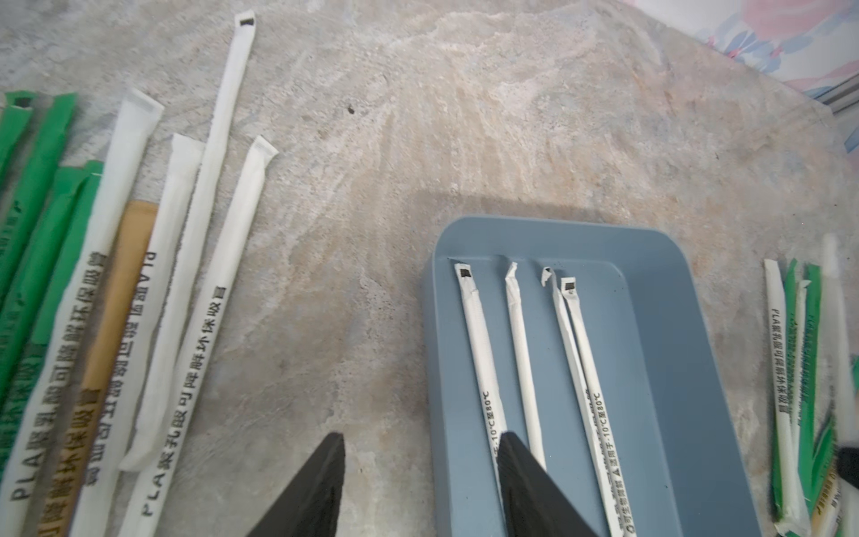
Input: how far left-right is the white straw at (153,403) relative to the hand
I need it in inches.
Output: 4.6 in to the left
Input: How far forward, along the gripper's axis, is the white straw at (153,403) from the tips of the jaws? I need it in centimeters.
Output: 3.1 cm
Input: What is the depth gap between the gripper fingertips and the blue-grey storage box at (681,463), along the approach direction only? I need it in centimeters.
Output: 5.9 cm
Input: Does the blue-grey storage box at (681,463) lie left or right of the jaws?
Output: right
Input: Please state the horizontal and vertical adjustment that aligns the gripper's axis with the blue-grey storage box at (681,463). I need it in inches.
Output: 6.5 in to the right, then 4.0 in down
